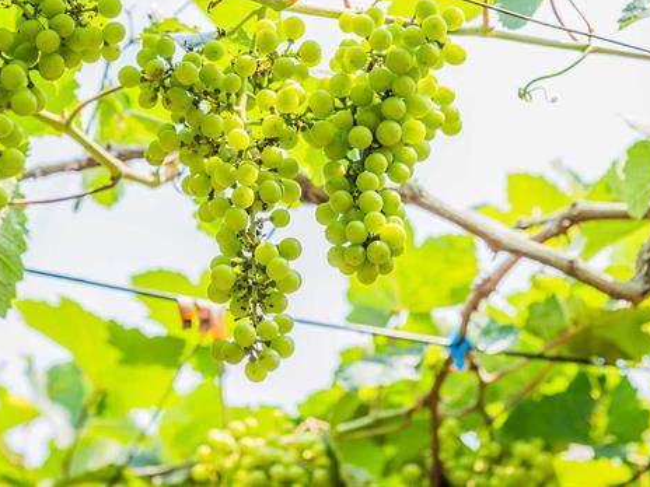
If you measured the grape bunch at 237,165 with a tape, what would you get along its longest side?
About 18.1 cm
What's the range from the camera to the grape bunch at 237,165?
About 83.7 cm
